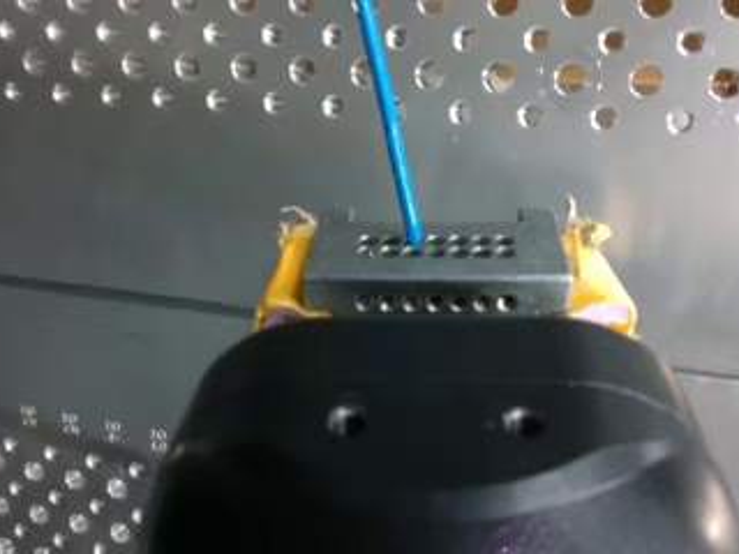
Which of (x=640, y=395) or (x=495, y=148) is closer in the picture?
(x=640, y=395)

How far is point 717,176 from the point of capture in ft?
0.596

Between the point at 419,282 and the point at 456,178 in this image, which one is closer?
the point at 419,282

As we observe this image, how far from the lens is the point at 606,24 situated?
0.600ft

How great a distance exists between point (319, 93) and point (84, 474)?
180 mm

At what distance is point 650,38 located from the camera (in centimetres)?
18.0

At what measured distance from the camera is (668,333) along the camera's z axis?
19.5cm

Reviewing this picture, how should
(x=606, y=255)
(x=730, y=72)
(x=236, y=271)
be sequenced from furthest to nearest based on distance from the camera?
(x=236, y=271)
(x=606, y=255)
(x=730, y=72)

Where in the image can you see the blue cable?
(389, 118)

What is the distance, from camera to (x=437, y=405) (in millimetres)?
73

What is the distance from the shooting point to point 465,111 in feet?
0.660

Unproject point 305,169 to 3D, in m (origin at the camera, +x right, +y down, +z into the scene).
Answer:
(-0.020, -0.034, 0.222)

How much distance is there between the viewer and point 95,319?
10.36 inches

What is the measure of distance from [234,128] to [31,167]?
0.274 ft

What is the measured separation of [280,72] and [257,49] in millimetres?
10

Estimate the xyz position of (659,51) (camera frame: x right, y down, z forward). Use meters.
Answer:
(0.077, -0.060, 0.180)

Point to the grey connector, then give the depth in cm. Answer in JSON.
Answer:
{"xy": [435, 259], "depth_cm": 11.0}

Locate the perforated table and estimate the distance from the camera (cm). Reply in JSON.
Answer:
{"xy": [100, 208], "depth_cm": 25.1}

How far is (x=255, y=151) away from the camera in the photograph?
0.226 meters

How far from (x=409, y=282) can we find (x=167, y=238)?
159 millimetres
